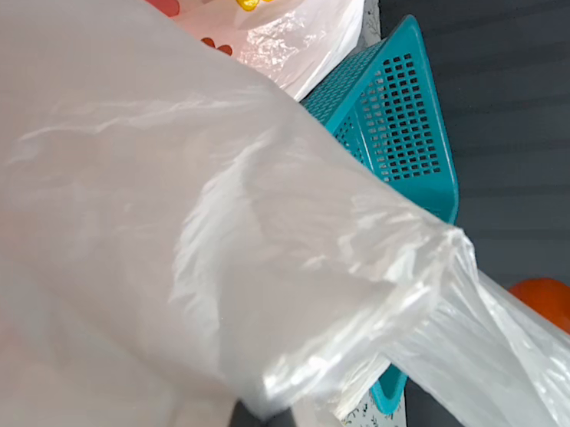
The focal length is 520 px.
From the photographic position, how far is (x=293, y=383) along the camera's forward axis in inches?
3.84

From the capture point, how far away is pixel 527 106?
2.397ft

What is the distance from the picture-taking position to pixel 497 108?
0.751m

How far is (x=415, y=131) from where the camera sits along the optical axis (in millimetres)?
696

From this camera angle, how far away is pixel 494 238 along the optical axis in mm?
766

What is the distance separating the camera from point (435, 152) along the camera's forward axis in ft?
2.296

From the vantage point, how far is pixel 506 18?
0.736 m

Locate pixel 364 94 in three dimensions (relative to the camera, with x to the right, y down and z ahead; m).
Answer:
(0.105, -0.152, 0.681)

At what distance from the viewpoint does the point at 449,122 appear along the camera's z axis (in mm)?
789

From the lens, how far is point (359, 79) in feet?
1.651
